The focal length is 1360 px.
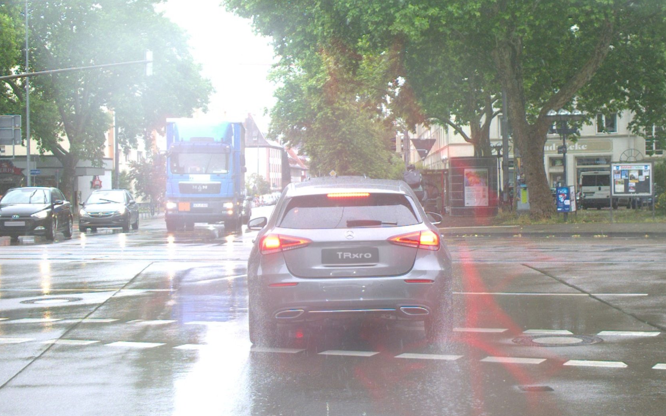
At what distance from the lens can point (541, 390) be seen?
9474 mm

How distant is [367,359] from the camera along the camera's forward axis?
11.1 meters

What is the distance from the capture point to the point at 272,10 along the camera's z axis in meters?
45.9

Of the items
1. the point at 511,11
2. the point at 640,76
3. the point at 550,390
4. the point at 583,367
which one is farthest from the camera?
the point at 640,76

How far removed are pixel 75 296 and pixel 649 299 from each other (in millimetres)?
7214

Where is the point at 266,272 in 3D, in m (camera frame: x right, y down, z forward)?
(-0.54, 0.52, 11.07)

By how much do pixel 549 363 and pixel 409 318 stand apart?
117 cm

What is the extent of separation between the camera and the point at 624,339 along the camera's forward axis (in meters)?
12.1

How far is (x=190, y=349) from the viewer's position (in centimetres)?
1195

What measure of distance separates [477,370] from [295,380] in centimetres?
152

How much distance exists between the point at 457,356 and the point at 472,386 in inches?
10.1

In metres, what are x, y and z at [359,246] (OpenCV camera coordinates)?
(0.21, 0.31, 11.08)

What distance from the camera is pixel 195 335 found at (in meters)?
10.9

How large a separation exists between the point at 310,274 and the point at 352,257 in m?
0.37

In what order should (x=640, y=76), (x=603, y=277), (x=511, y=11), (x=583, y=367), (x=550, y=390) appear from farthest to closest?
(x=640, y=76), (x=511, y=11), (x=603, y=277), (x=583, y=367), (x=550, y=390)

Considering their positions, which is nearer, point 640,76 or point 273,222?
point 273,222

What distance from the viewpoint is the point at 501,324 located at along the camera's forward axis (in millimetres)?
10901

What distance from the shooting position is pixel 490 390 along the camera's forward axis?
1088 cm

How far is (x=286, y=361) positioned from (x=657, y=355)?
3045 mm

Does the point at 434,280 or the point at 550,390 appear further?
the point at 434,280

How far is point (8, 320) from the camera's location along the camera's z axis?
588 inches

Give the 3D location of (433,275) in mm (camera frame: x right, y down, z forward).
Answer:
(815, 543, 11018)

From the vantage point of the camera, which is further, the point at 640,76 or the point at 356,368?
the point at 640,76
